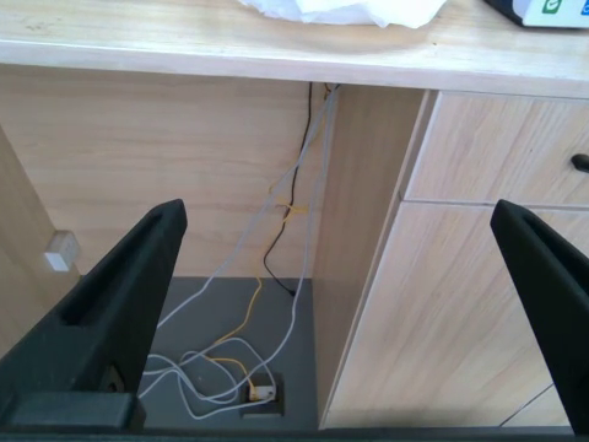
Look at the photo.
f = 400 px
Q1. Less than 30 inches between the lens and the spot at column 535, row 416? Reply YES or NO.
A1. NO

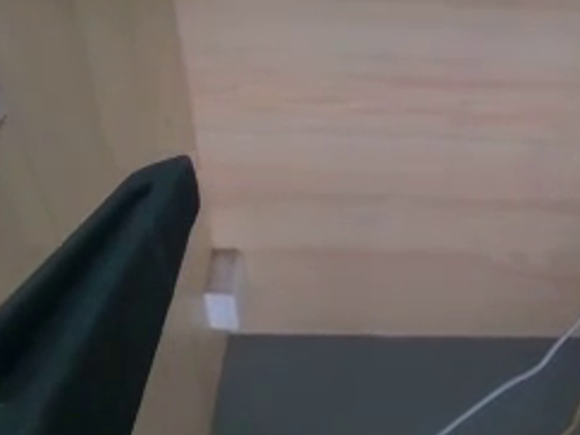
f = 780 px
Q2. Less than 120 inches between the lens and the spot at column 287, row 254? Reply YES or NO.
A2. YES

